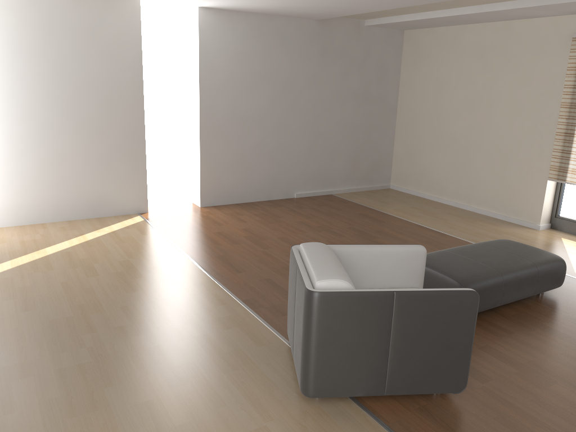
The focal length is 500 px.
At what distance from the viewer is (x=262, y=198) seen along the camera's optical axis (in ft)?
23.5

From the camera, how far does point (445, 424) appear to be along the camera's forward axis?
8.37ft

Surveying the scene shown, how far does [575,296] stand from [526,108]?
9.42 ft

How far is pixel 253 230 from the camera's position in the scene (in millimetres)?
5730

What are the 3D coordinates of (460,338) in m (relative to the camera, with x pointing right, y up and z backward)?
(0.91, -0.65, -2.64)

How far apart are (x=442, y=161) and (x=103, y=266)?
507 centimetres

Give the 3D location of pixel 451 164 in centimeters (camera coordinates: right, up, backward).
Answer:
(238, 75, -727)

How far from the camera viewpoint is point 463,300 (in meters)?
2.58

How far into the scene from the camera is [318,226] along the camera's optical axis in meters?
6.01

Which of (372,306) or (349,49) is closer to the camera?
(372,306)

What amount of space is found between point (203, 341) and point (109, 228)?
286 cm

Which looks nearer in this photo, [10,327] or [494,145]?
[10,327]

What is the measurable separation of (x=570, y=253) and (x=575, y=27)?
2.54m

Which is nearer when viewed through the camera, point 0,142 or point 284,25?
point 0,142

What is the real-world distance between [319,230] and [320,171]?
1.94 m

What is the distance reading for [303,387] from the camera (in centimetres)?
264

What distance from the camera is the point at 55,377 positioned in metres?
2.83

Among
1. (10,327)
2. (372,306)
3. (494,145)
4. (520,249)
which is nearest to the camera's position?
(372,306)

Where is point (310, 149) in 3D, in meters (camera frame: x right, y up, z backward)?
(0.33, 0.98, -7.40)

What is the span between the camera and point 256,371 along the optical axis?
116 inches

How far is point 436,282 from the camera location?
12.3 feet

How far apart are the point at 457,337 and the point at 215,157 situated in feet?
15.2

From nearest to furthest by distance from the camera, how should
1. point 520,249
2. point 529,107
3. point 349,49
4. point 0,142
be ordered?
point 520,249 < point 0,142 < point 529,107 < point 349,49
